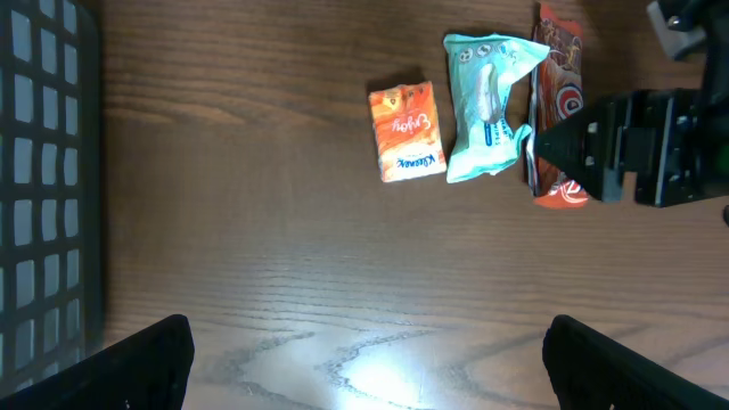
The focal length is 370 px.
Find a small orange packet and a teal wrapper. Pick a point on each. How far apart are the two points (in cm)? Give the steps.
Small orange packet: at (401, 104), depth ≈ 29.5 cm
Teal wrapper: at (494, 58), depth ≈ 28.4 cm
Offset in the image plane ≈ 7.8 cm
Depth offset = 29.5 − 28.4 = 1.1 cm
Straight-line distance = √(offset in the image plane² + depth offset²) = √(7.8² + 1.1²) = 7.9 cm
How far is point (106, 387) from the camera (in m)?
0.069
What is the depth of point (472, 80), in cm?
29.1
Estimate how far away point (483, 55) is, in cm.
28.7
